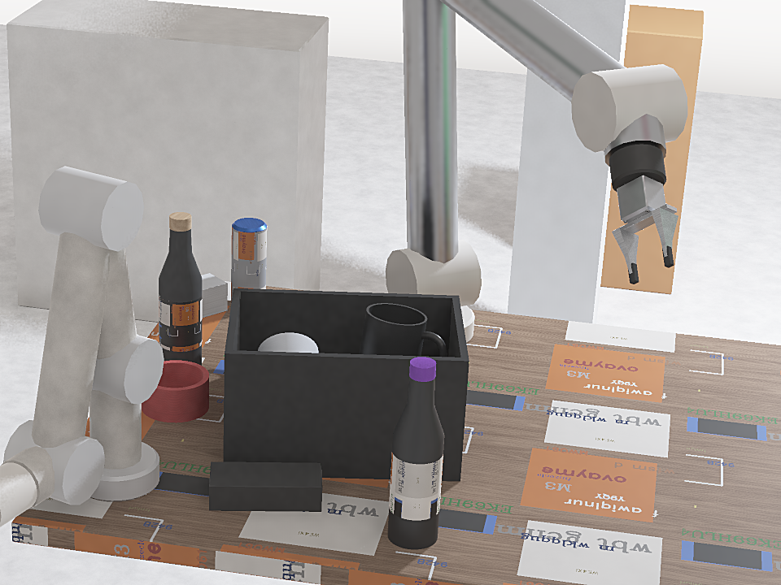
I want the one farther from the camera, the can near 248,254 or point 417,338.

The can near 248,254 is the more distant one.

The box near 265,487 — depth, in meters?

Somewhere near 2.11m.

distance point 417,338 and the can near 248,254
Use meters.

~0.49m

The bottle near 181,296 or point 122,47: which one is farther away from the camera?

Farther: point 122,47

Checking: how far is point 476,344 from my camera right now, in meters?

It's about 2.59m away.

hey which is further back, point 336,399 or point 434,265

Point 434,265, it's more distant.

